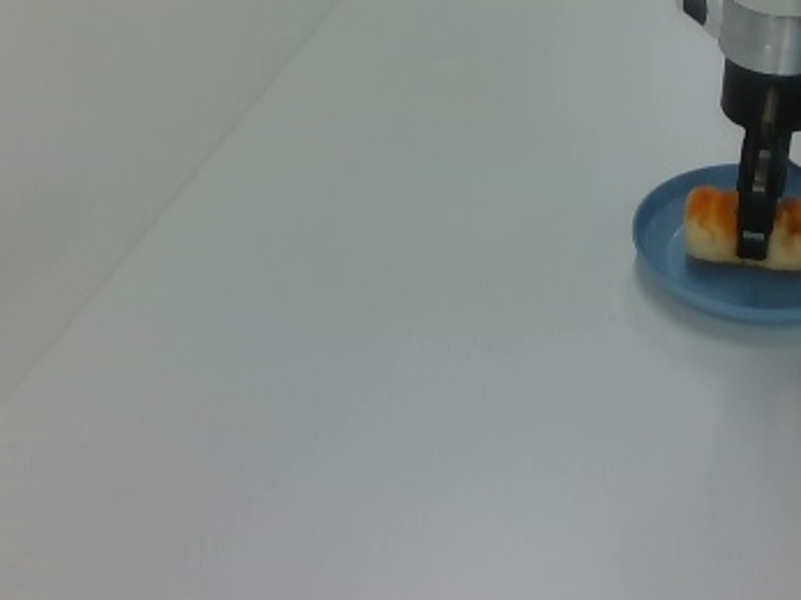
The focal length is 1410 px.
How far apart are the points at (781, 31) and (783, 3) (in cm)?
2.0
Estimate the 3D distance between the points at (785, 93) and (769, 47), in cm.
4.3
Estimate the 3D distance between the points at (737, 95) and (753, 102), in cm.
1.4
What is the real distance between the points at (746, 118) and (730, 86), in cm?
2.6
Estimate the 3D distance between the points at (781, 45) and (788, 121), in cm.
6.8
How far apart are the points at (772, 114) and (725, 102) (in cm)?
3.9
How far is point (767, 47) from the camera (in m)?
0.970
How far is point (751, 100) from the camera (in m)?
1.008
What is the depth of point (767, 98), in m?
1.001
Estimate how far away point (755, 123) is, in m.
1.016
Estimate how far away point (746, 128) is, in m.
1.023
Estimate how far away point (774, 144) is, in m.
1.020
